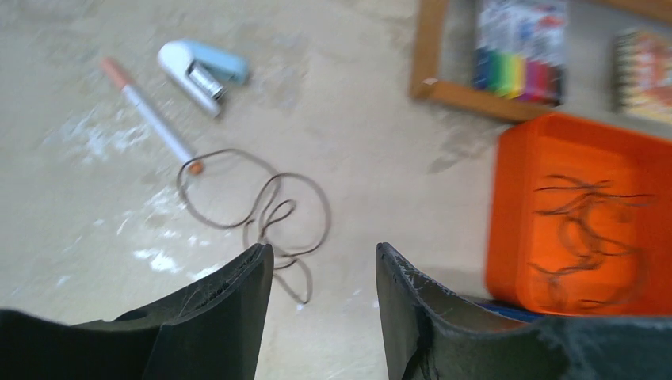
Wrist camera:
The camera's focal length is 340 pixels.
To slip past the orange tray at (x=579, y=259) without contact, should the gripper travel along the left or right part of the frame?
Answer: left
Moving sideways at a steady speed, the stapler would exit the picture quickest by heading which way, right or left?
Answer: left
